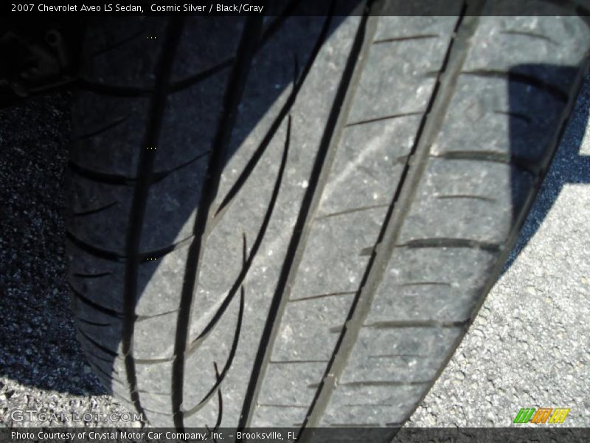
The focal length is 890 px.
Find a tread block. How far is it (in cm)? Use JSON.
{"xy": [468, 203], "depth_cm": 28.9}
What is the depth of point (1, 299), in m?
0.375
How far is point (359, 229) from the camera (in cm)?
28.9
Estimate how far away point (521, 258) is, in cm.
42.6
